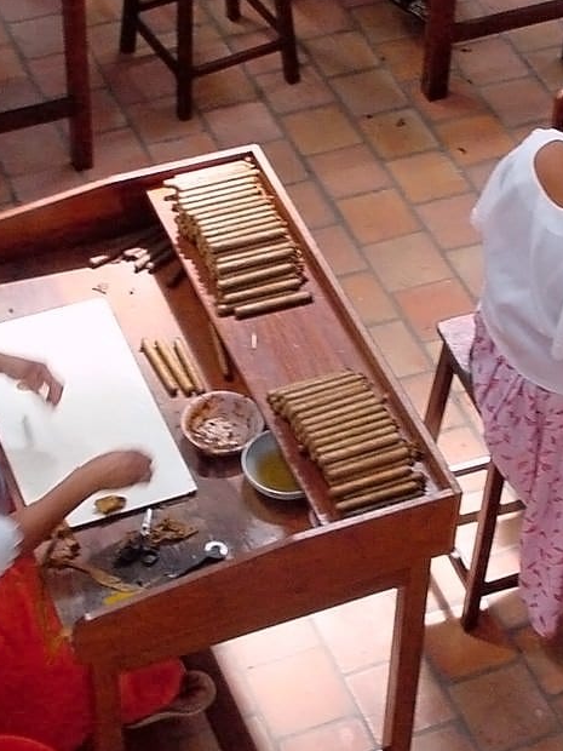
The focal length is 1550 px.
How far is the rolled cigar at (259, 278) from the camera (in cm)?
343.6
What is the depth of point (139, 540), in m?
3.029
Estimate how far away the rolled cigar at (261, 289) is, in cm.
342.2
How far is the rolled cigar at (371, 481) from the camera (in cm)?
302.9
